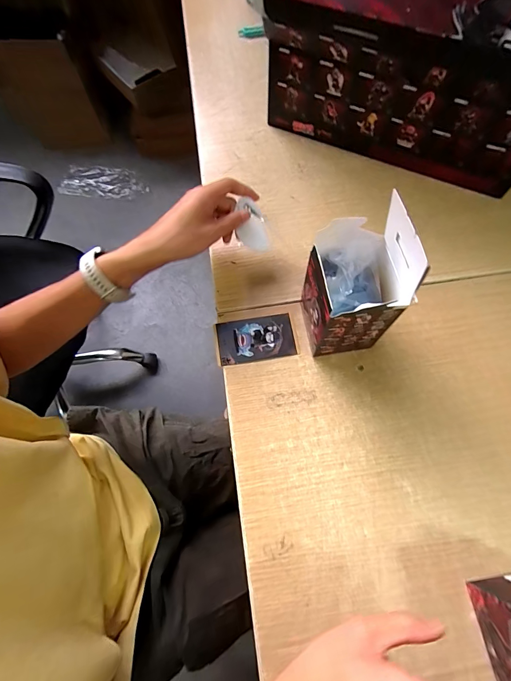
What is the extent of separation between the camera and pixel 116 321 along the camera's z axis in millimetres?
1208

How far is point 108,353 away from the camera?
106.8 centimetres

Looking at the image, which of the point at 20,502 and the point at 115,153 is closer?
the point at 20,502

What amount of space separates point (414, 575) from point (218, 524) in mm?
299

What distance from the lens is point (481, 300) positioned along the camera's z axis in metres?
0.426

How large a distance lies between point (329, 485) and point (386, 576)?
0.097 metres

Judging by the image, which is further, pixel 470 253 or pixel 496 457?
pixel 470 253

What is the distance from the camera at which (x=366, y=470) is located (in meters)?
0.365

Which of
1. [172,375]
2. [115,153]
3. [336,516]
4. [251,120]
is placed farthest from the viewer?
[115,153]

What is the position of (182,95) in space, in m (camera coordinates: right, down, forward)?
(-0.273, -0.911, 1.229)

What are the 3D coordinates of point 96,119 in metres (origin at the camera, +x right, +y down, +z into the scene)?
(-0.628, -0.877, 1.309)

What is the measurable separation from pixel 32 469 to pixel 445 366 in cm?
47.2

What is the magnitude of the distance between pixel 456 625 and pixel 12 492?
434 mm

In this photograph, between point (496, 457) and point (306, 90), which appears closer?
point (496, 457)

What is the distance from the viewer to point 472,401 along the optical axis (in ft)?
1.266

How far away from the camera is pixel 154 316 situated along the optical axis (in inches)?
48.28

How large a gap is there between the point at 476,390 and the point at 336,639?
11.72 inches

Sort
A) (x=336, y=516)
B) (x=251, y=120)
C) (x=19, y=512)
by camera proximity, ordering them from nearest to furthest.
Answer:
(x=19, y=512), (x=336, y=516), (x=251, y=120)

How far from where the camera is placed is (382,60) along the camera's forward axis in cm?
37.7

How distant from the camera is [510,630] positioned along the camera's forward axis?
0.912 ft

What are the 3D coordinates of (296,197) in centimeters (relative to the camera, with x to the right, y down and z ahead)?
(6.0, -21.3, 49.0)

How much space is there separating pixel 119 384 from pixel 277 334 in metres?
0.906

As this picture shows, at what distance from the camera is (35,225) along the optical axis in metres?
0.777
